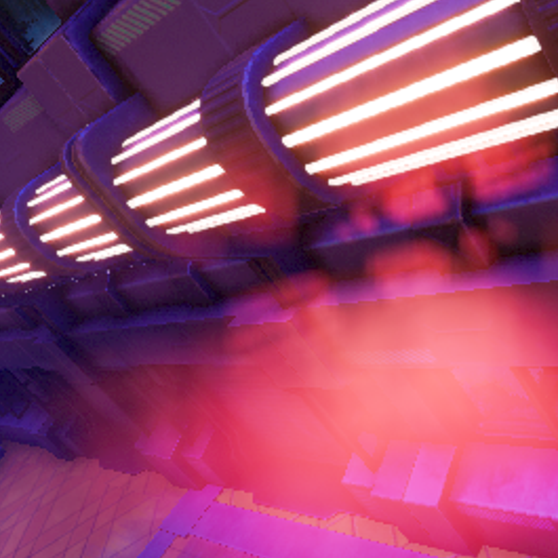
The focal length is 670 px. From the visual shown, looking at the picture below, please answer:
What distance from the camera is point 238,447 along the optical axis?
963 centimetres

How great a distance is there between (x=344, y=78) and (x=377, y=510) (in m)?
5.61

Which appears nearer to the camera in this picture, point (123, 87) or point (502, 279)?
point (502, 279)

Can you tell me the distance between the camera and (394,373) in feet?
19.4

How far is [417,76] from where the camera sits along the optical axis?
94.2 inches

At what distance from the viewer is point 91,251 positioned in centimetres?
556

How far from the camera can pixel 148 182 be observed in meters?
4.17

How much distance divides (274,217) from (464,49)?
2.66m

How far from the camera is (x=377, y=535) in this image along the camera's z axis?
7.22m

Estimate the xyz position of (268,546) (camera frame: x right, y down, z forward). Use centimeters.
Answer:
(-3, 308, 828)

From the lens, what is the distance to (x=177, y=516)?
10094 millimetres

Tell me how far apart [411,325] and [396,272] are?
410 millimetres

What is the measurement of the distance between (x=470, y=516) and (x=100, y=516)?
7.40m

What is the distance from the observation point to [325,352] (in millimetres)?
5369

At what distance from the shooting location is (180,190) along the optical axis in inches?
158

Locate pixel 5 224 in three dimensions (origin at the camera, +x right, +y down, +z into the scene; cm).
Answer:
(-210, -47, 591)

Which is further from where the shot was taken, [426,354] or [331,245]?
[331,245]

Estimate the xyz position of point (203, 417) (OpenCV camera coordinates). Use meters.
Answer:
(-0.95, 1.91, 10.05)

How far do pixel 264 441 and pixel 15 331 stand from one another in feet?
14.6

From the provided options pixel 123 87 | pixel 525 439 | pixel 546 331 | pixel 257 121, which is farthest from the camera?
pixel 525 439

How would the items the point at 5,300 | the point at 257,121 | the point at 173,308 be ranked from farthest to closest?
the point at 5,300 > the point at 173,308 > the point at 257,121

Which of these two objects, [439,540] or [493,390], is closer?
[493,390]

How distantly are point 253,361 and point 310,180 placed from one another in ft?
11.4
